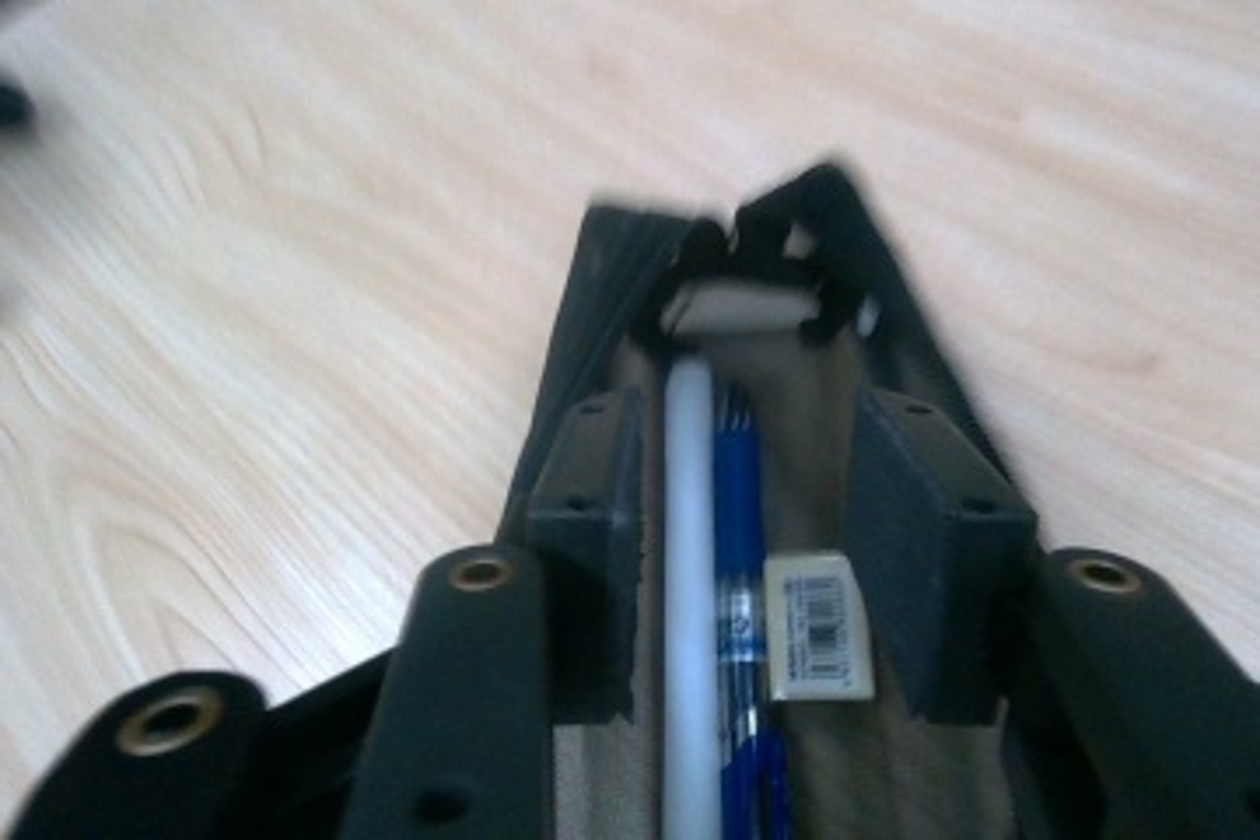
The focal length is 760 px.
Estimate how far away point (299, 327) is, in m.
0.249
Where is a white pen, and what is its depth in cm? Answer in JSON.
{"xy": [687, 579], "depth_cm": 18.5}
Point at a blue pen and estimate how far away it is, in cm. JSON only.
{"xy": [736, 579], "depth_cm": 18.7}
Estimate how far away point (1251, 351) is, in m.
0.198
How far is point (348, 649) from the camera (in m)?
0.199
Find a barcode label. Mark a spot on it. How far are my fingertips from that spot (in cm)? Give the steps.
Where the fingertips would meet: at (731, 463), depth ~ 11.2 cm
Barcode label: at (820, 628), depth ~ 17.9 cm
Forward = object depth - fingertip depth = 17.9 - 11.2 = 6.7 cm
Right of the fingertips ~ 2.7 cm
Down from the fingertips ~ 4.3 cm
Distance = sqrt(forward**2 + right**2 + down**2) = sqrt(6.7**2 + 2.7**2 + 4.3**2) = 8.4 cm
